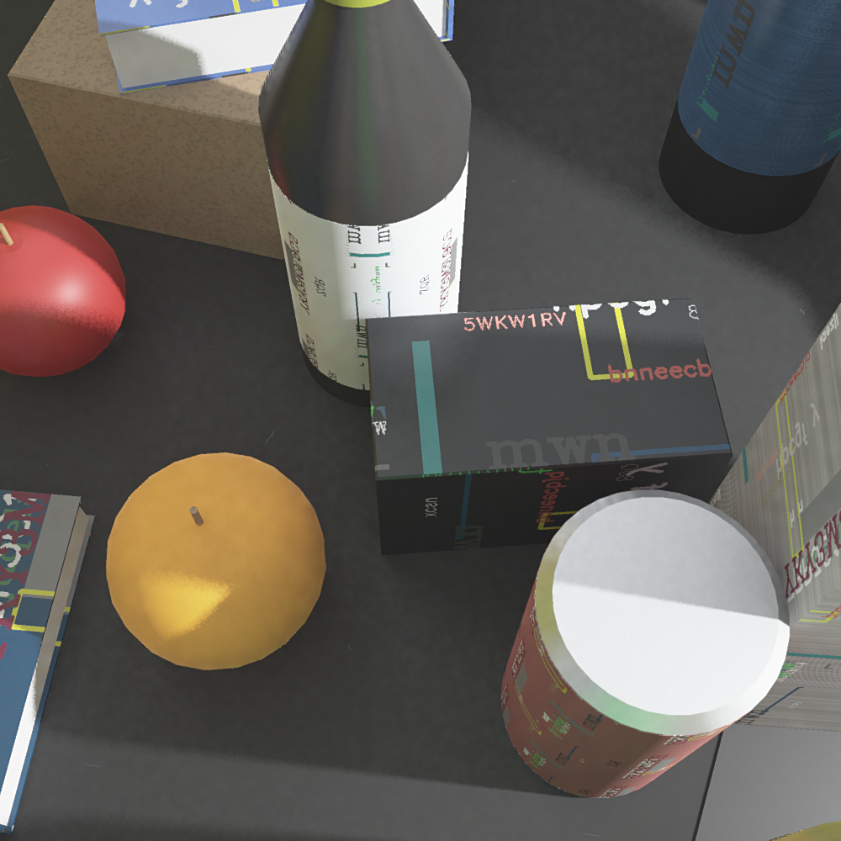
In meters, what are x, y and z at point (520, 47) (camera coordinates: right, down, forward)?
(0.052, -0.196, 0.524)

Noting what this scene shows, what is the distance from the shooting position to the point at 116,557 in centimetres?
32.9

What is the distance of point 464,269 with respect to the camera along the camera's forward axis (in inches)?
17.96

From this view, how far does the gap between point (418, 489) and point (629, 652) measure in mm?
107

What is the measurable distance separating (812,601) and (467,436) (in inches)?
5.01

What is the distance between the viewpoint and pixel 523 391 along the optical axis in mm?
343

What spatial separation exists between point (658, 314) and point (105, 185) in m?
0.25

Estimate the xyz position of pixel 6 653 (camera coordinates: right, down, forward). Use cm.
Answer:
(-14.6, 8.2, 35.2)

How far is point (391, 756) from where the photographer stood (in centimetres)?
35.5

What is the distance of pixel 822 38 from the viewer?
36.7 centimetres

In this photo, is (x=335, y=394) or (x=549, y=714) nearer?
(x=549, y=714)

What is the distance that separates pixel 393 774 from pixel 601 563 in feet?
0.46

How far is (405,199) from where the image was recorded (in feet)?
1.01

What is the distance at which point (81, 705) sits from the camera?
1.191ft

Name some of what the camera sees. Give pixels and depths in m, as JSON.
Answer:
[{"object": "box", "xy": [535, 418], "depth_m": 0.338}]

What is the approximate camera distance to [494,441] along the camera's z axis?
334mm

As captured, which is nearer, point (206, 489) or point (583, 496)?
point (206, 489)

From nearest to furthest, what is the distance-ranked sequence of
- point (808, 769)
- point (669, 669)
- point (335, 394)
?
point (669, 669)
point (808, 769)
point (335, 394)
